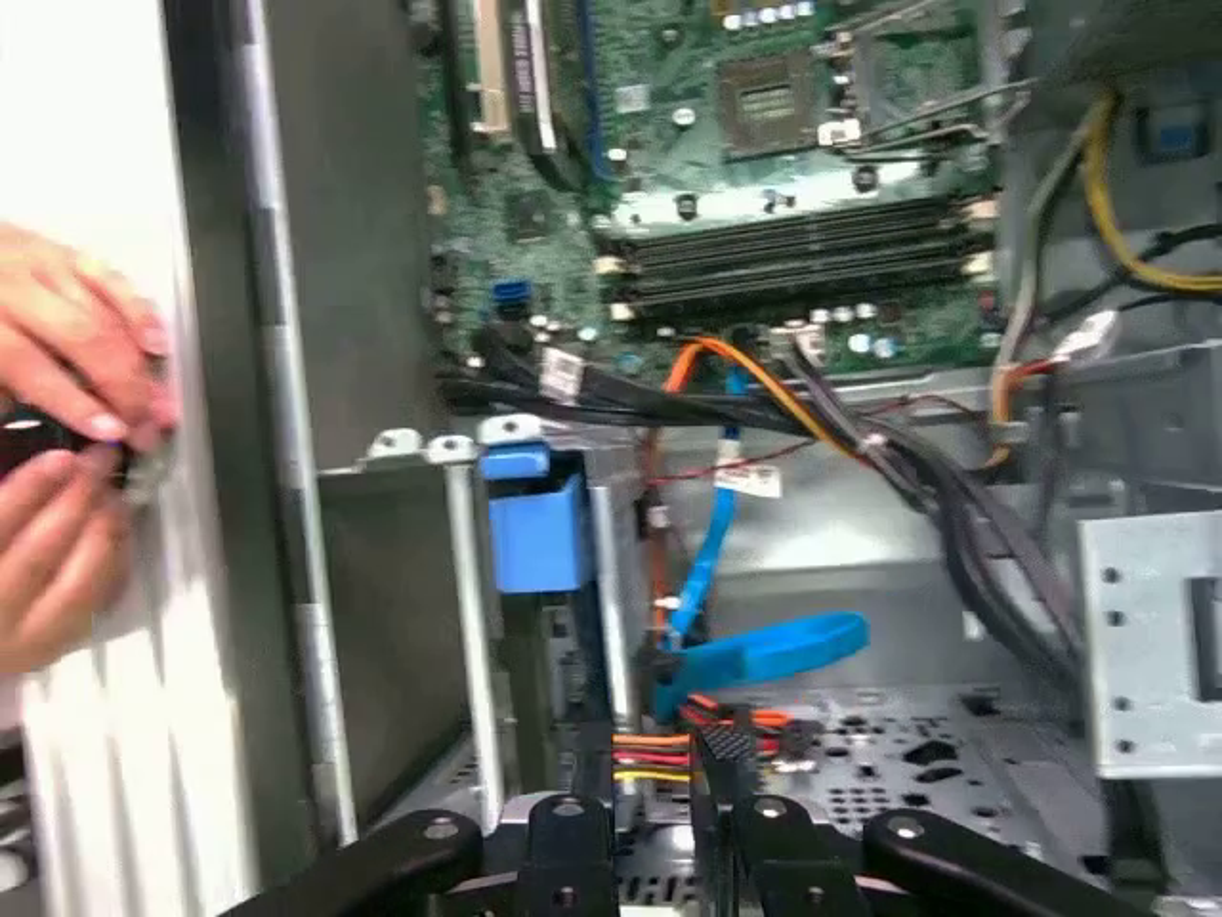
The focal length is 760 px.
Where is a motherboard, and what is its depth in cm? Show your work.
Location: (659, 172)
Opposite edges: (428, 191), (995, 191)
Span in the image = 995 − 428 = 567 px
Physical span ≈ 24.7 cm
Depth = focal length × physical span ÷ span in the image = 760 × 24.7 ÷ 567 = 33.1 cm
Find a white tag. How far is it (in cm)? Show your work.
Location: (562, 367)
Opposite edges: (556, 400), (565, 353)
Span in the image = √((565 − 556)² + (400 − 353)²) = 48 px
Physical span ≈ 1.8 cm
Depth = focal length × physical span ÷ span in the image = 760 × 1.8 ÷ 48 = 28.5 cm
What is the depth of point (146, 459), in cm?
40.2
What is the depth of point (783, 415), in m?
0.283
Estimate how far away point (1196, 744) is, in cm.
17.2
